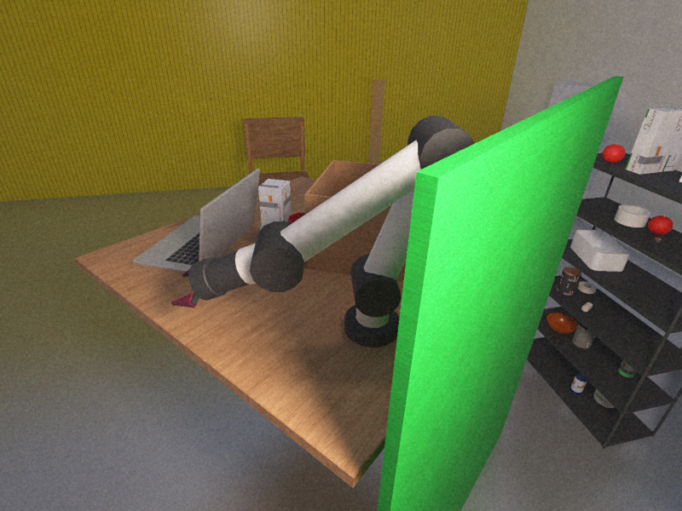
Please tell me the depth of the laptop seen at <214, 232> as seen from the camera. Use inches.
Its depth is about 41.9 inches.

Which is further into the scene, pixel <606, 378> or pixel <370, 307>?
Pixel <606, 378> is deeper.

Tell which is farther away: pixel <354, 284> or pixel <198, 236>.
pixel <198, 236>

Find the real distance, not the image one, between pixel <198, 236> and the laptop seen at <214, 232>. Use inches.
Roughly 8.3 inches.

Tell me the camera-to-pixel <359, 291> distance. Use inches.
I'd estimate 30.9 inches.

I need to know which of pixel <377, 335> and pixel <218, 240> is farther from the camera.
It's pixel <218, 240>.

